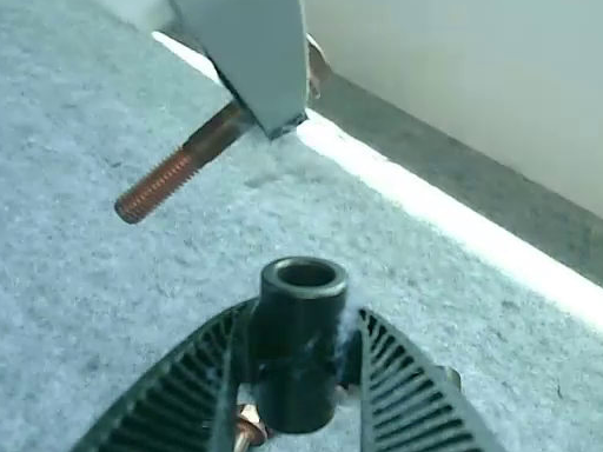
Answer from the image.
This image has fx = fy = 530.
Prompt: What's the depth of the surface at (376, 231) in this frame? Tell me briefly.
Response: It's 36.5 centimeters away.

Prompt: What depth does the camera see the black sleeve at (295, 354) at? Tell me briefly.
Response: The black sleeve at (295, 354) sits about 10.8 centimeters away.

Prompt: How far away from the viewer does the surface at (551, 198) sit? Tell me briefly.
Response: 45.0 centimeters.

